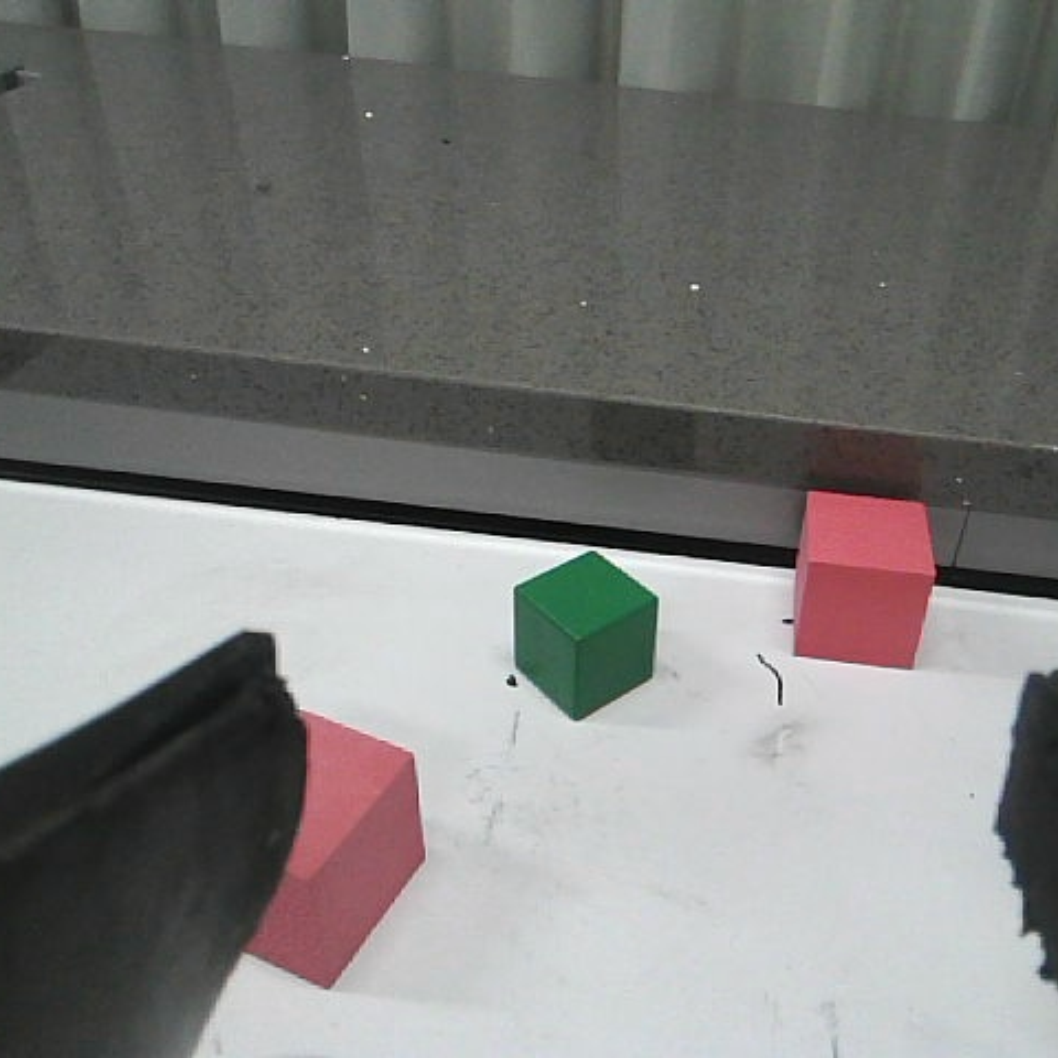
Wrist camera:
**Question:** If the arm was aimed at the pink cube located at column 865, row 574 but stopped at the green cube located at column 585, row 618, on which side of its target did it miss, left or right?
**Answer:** left

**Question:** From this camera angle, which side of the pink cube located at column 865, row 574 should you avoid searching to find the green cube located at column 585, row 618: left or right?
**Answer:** right

